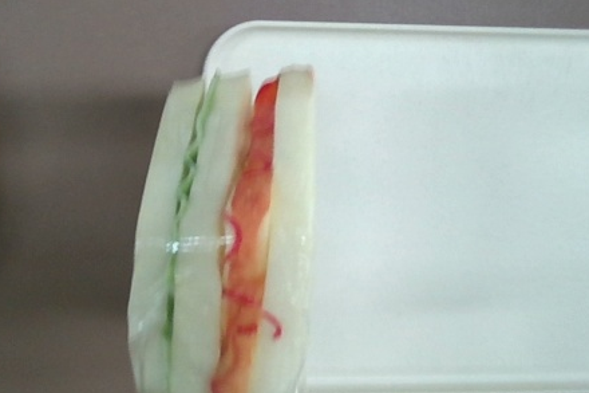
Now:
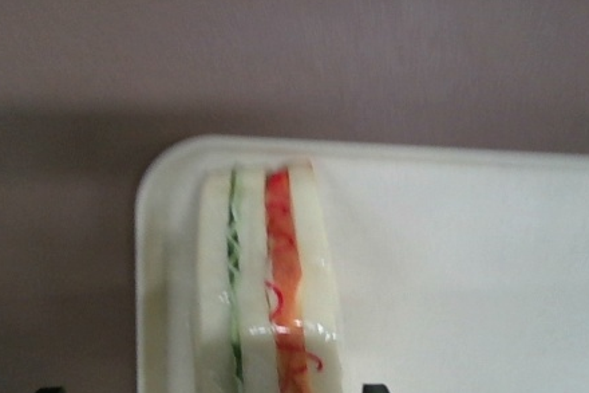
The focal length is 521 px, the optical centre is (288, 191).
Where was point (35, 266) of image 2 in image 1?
[129, 126]
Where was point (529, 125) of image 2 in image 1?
[485, 7]
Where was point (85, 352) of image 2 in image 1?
hidden
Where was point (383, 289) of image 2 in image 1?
[380, 136]
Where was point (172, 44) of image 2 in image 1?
out of view
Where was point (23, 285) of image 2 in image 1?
[121, 141]
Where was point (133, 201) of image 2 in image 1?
[198, 76]
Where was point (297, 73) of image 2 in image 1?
out of view
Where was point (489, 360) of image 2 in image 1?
[460, 189]
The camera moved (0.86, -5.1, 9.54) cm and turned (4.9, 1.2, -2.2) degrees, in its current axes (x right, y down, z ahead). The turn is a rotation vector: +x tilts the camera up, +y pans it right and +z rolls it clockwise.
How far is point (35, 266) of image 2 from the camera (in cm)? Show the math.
Same point in image 1: (129, 126)
Lens distortion: small
Corrected for the turn = (129, 126) rotated by (-4.9, -1.2, 2.2) degrees = (120, 164)
Disparity in y = 164 − 266 = -102 px
Pixels from centre = 164 − 191 = -27 px
Depth = (focal length × move down − pixels from centre × move ahead) / disparity = (521 × (-5.1) − (-27) × 9.54) / (-102) = (-2657.1 − (-257.58)) / (-102) = -2399.52 / (-102) = 23.5 cm
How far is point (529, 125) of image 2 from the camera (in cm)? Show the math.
Same point in image 1: (485, 7)
Lens distortion: small
Corrected for the turn = (485, 7) rotated by (-4.9, -1.2, 2.2) degrees = (474, 64)
Disparity in y = 64 − 125 = -61 px
Pixels from centre = 64 − 191 = -127 px
Depth = (focal length × move down − pixels from centre × move ahead) / disparity = (521 × (-5.1) − (-127) × 9.54) / (-61) = (-2657.1 − (-1211.58)) / (-61) = -1445.52 / (-61) = 23.7 cm
